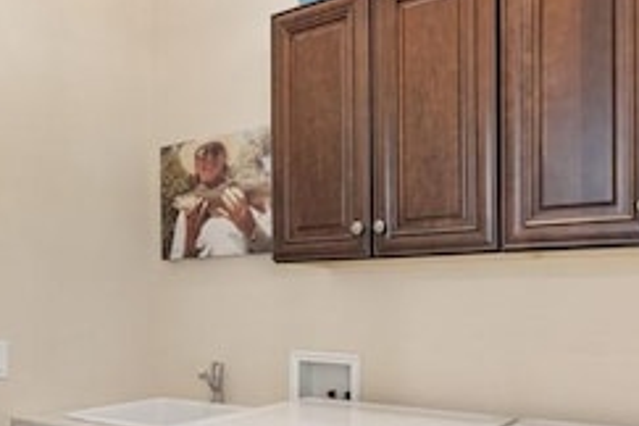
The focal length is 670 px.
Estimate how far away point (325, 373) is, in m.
2.292
